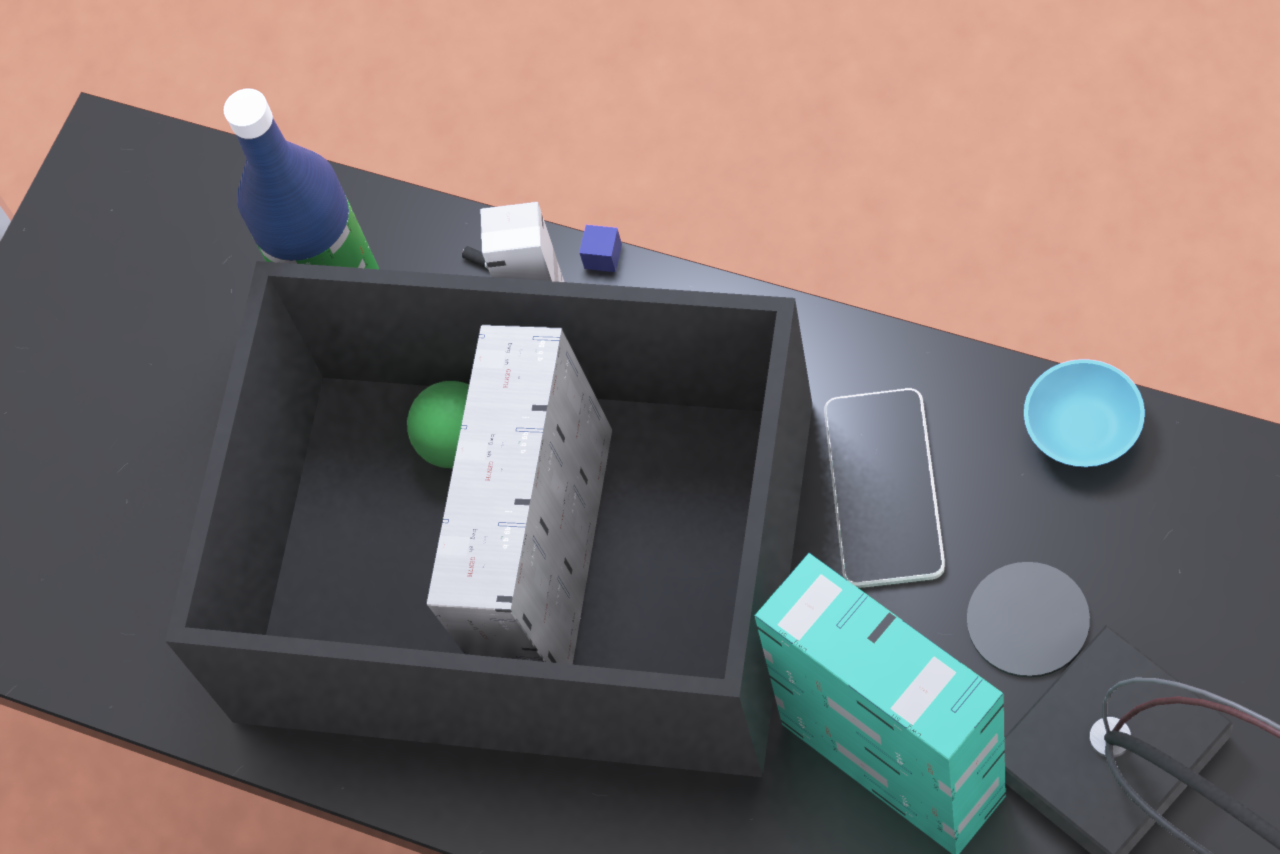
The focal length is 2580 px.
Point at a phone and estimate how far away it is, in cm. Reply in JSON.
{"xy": [883, 488], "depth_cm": 192.9}
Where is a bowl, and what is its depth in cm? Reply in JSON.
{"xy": [1084, 412], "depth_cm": 193.8}
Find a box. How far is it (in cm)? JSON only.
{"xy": [521, 500], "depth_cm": 178.2}
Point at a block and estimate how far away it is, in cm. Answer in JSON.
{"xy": [600, 248], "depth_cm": 203.1}
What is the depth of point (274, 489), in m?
1.943
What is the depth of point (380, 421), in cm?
201.6
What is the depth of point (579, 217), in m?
2.951
